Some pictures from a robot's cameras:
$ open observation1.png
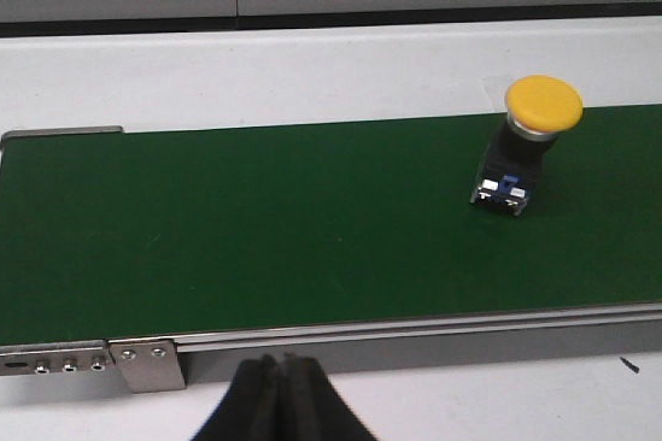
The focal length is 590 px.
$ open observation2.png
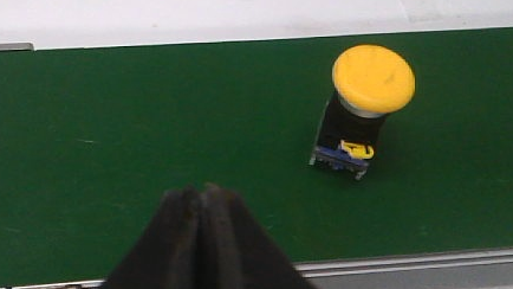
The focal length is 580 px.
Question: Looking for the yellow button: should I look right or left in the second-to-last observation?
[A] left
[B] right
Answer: B

